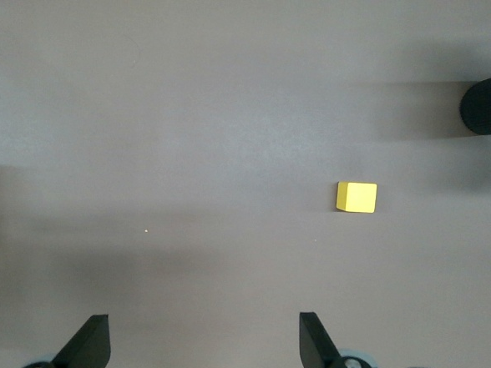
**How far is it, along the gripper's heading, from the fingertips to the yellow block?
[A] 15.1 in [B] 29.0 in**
[A]

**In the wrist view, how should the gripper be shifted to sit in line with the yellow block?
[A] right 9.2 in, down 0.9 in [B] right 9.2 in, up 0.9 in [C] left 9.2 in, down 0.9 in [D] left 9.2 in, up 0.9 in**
[B]

